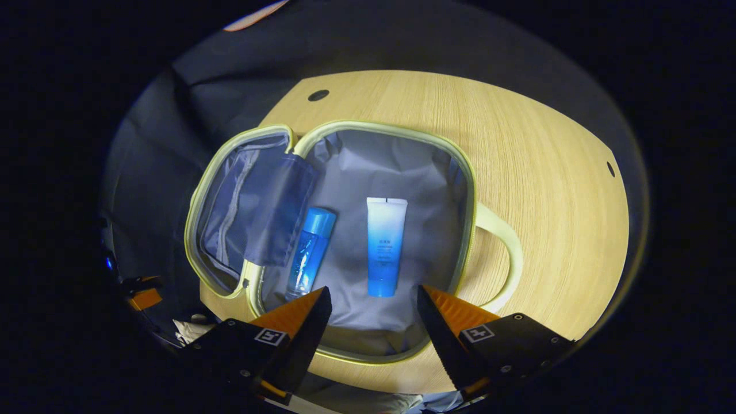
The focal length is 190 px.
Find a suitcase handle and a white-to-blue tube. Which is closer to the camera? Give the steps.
Suitcase handle: pixel (516, 254), depth: about 12.4 cm
White-to-blue tube: pixel (384, 244), depth: about 20.0 cm
Compare the depths: 12.4 < 20.0
Closer to the camera: suitcase handle
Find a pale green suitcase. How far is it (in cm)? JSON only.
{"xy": [472, 190], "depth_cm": 15.3}
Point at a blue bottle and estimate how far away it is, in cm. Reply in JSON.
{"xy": [310, 250], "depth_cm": 21.4}
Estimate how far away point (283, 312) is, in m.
0.098
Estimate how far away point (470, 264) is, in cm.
20.5
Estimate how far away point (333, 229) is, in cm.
23.5
